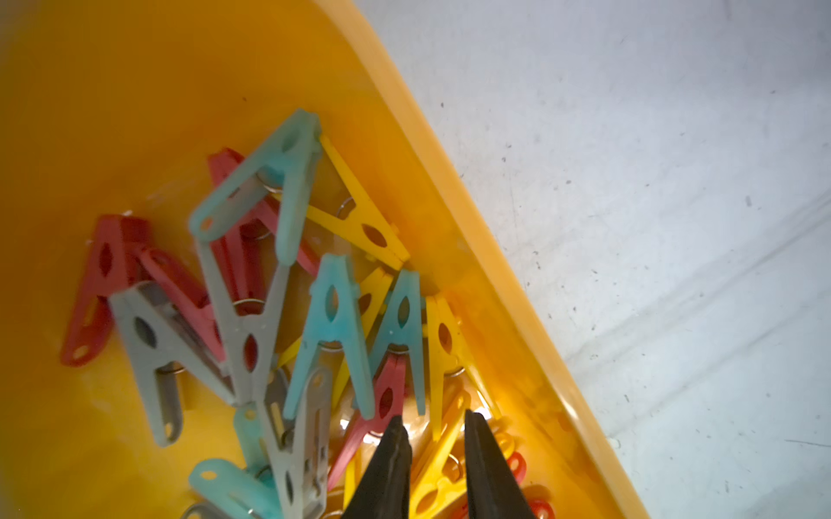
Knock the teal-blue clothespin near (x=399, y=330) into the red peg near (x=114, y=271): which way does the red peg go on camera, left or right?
Left.

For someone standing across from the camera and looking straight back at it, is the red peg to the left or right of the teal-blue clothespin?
Right.

